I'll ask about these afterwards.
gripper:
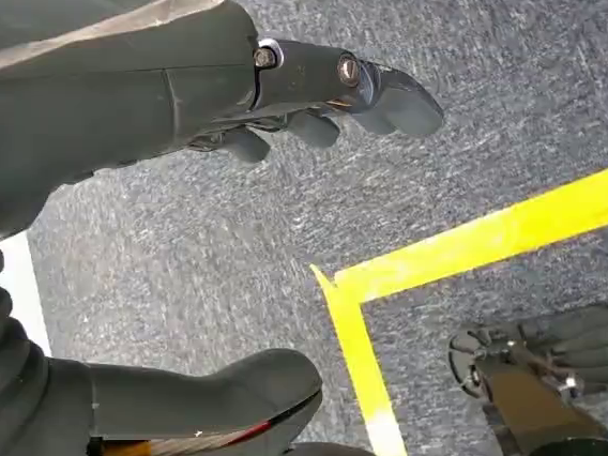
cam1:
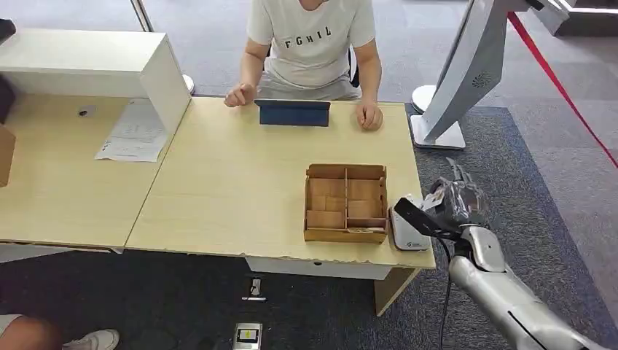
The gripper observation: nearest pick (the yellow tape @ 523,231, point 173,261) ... the yellow tape @ 523,231
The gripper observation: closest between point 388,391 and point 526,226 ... point 526,226
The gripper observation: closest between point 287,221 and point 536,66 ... point 536,66
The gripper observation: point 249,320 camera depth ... 34.9 inches
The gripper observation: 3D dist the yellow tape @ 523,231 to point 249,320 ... 20.8 inches
